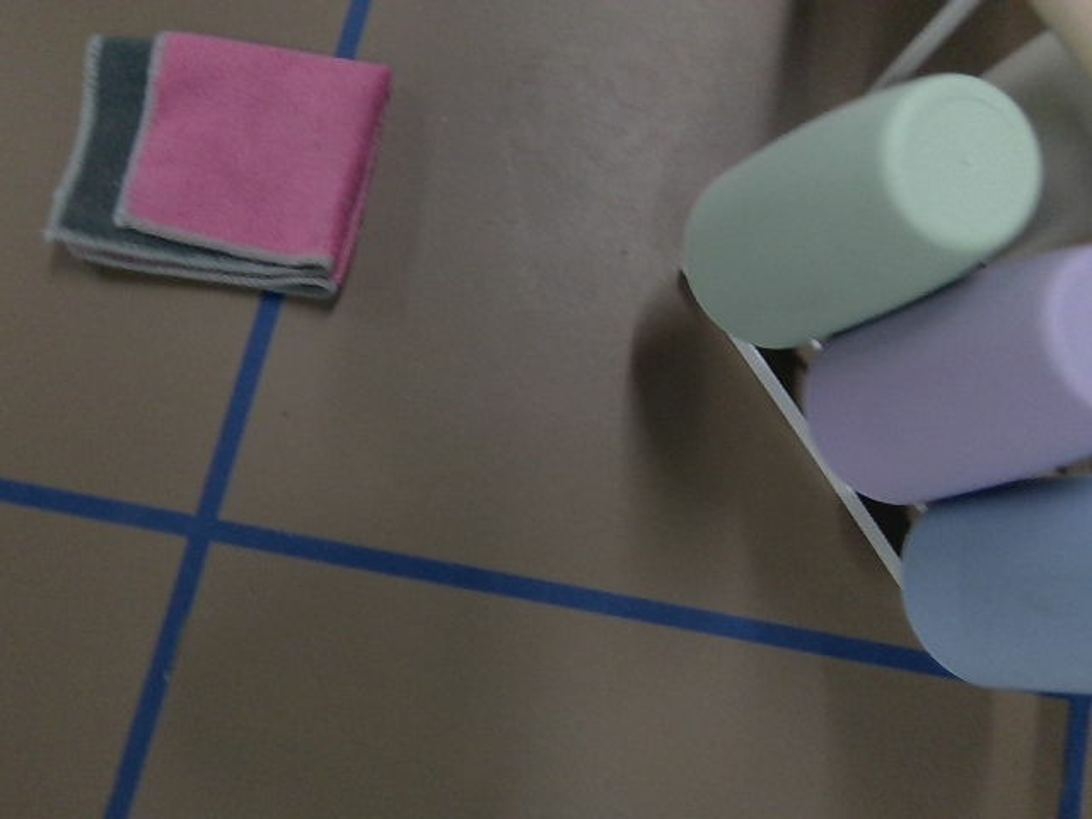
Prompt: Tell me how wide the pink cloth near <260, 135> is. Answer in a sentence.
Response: To grasp the pink cloth near <260, 135>, the gripper must open about 10.6 cm.

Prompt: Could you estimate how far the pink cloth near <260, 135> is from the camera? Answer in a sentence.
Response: In this image, the depth of the pink cloth near <260, 135> is roughly 36.3 cm.

